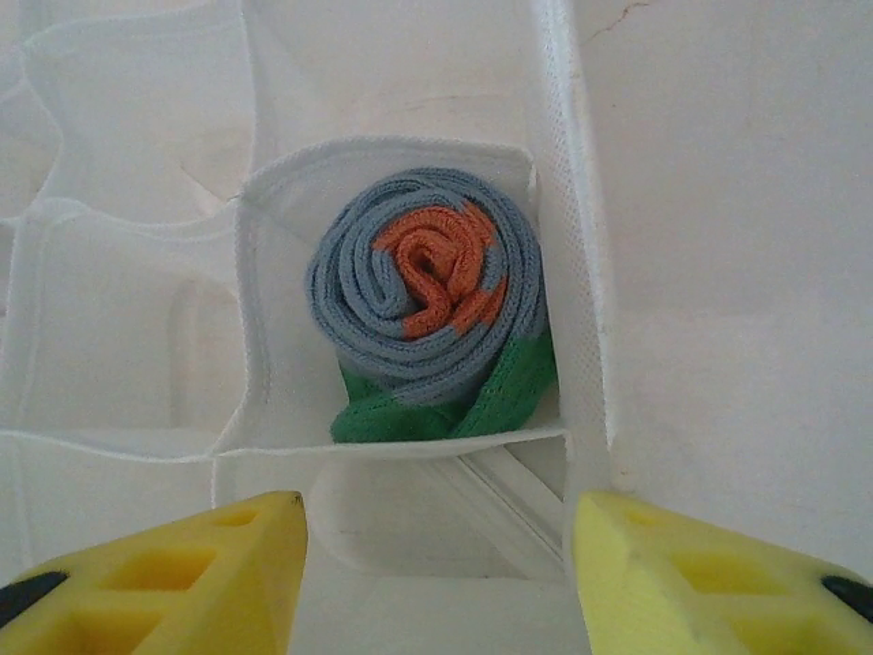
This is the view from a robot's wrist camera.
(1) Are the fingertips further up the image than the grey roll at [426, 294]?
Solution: No.
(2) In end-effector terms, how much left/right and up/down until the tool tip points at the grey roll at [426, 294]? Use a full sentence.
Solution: Aligning the claw with the grey roll at [426, 294] in the end effector's frame takes 0.4 centimetres left and 2.3 centimetres up.
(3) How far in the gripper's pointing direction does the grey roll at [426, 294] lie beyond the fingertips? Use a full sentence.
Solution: The along-axis distance from the fingertips to the grey roll at [426, 294] works out to 4.6 centimetres.
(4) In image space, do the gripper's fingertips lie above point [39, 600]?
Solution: Yes.
